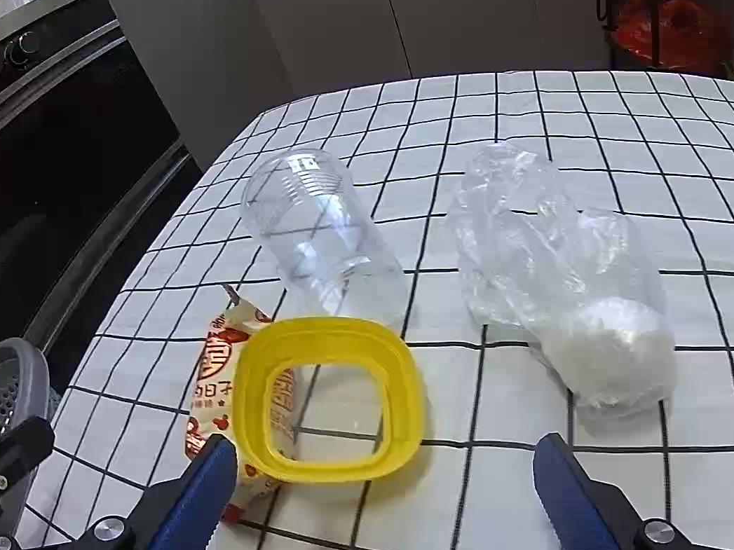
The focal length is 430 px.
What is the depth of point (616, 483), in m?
0.14
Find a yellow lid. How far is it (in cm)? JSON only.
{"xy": [306, 340], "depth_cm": 18.0}
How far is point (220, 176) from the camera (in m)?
0.39
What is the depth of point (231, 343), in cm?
19.1
